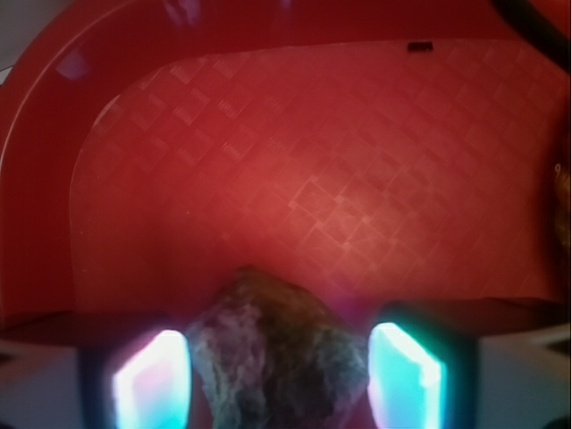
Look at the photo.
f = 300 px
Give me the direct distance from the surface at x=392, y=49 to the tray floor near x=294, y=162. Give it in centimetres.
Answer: 4.4 cm
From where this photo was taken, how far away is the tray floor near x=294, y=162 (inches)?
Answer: 3.1 in
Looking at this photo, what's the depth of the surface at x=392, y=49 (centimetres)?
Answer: 8.1 cm
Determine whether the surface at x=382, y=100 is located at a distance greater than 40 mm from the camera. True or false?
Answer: true
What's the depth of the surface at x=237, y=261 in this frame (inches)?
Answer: 3.0 in
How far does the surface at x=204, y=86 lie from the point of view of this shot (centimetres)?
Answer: 8.1 cm
